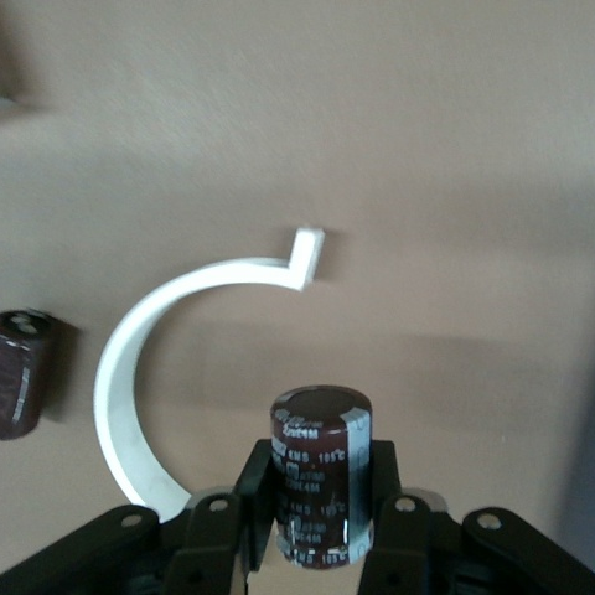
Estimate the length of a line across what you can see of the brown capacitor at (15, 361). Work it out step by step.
Real size ≈ 6.6 cm
Endpoints: (0, 439), (26, 310)
Size in pixels = √((26 - 0)² + (439 - 310)²) = 132 px
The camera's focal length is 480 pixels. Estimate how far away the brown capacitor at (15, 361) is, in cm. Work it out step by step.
Depth = focal length · real size / size in pixels = 480 · 6.6 / 132 = 24.0 cm
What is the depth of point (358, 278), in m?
0.229
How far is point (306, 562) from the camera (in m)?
0.134
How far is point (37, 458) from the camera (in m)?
0.274
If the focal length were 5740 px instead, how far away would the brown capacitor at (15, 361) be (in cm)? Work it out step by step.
Depth = focal length · real size / size in pixels = 5740 · 6.6 / 132 = 287.0 cm
